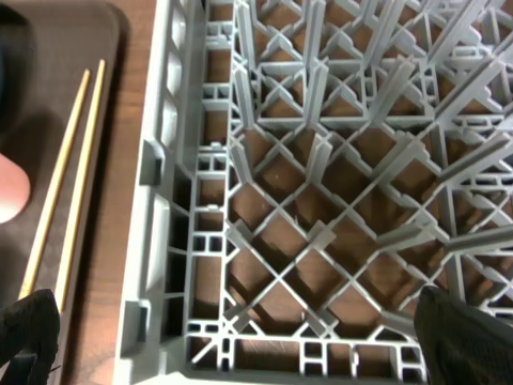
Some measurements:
[request] How far do the arm's fingertips sit from the chopsticks at (56, 181) (mm)?
[reply] 277 millimetres.
